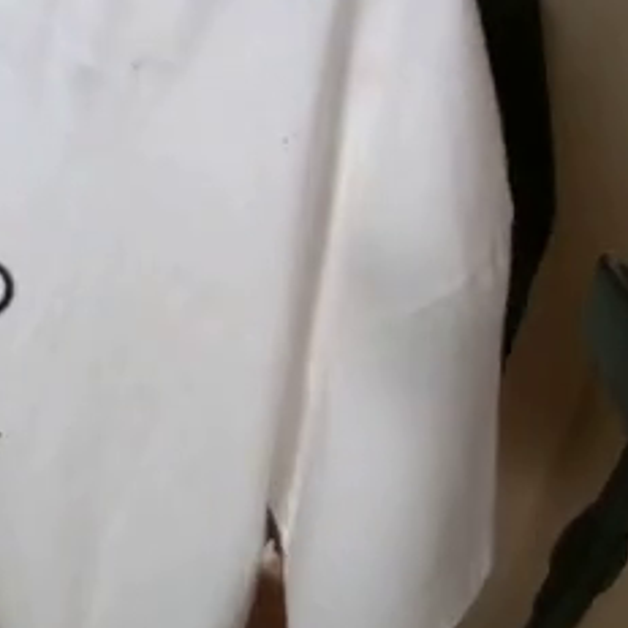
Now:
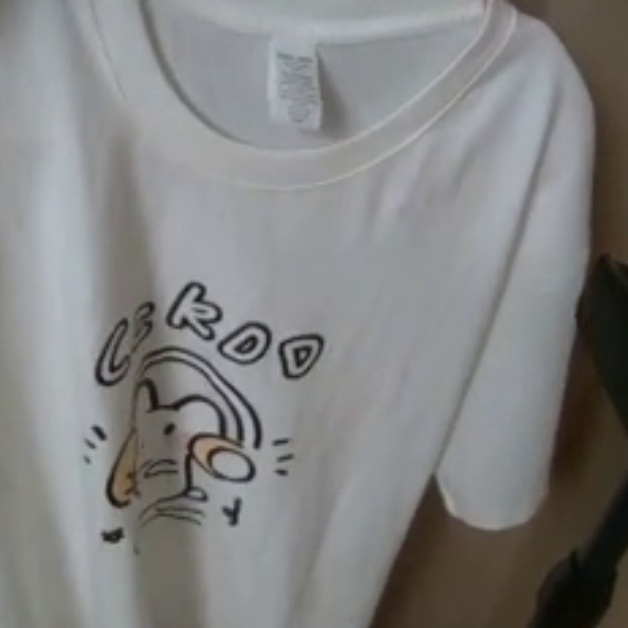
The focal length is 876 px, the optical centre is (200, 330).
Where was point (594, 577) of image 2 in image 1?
[610, 533]
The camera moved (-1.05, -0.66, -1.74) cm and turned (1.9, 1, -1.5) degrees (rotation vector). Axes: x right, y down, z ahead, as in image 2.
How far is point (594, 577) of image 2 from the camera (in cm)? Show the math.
Same point in image 1: (610, 533)
Lens distortion: small
With the camera's turn undone = (610, 533) rotated by (-1.9, -1, 1.5) degrees = (589, 573)
Parallax in x = 589 - 594 = -5 px, too small to triangulate
Depth ~ 45.2 cm
